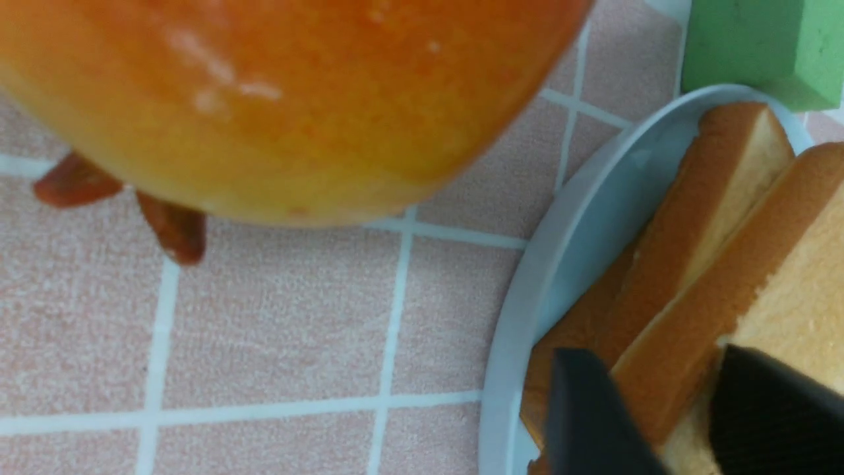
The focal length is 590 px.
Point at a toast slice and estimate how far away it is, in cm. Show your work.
Pixel: (740, 154)
Endpoints: (611, 306), (770, 109)
Apparent span = √((770 - 611)² + (306 - 109)²) = 253 px
Actual span ≈ 6.8 cm
Depth = focal length × actual span / apparent span = 590 × 6.8 / 253 = 15.9 cm
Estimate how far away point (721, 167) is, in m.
0.152
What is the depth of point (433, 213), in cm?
13.1
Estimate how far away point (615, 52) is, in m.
0.166
